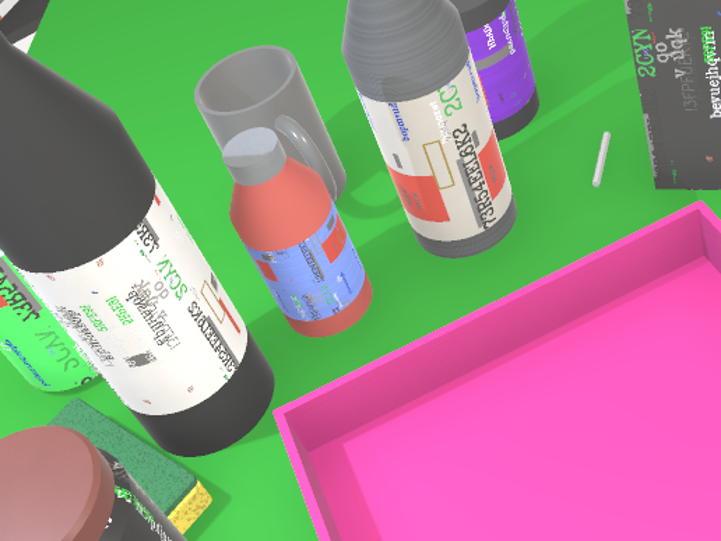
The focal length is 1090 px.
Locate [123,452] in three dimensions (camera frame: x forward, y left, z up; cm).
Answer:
(58.1, 12.4, -9.5)

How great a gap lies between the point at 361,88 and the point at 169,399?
18.6cm

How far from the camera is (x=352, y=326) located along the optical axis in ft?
2.049

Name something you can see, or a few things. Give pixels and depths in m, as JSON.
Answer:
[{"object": "jar", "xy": [63, 536], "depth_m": 0.389}, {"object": "bottle", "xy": [295, 236], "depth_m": 0.572}]

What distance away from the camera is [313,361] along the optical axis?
61.6 cm

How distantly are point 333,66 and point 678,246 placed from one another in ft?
1.114

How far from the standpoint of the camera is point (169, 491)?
55.3cm

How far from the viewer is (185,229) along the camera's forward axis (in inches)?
21.23

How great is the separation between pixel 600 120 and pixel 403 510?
0.289 m

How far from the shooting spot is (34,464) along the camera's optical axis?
417 mm

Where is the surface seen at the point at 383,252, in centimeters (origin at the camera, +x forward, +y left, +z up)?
(65.8, -1.4, 1.1)

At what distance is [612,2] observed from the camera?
0.757 m

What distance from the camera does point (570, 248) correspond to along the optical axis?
612 millimetres

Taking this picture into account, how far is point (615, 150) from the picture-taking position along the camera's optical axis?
2.147 feet
